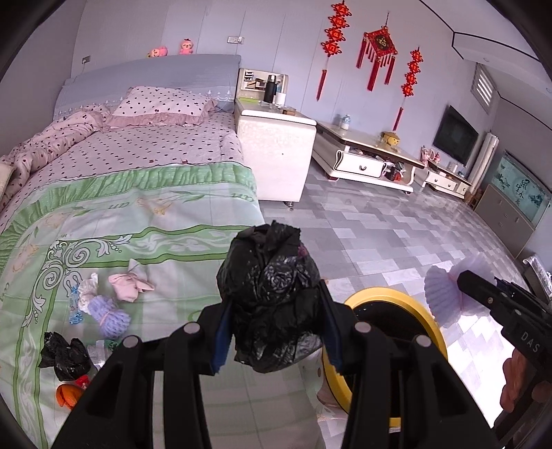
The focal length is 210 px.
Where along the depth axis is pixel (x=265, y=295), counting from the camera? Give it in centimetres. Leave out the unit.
9.2

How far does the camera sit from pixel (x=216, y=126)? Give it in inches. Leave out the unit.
44.9

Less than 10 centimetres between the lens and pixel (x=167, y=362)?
yes

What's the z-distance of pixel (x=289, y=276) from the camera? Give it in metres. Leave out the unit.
0.096

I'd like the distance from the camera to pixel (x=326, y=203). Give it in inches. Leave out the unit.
63.0

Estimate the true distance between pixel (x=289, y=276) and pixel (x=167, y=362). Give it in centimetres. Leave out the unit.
6.4

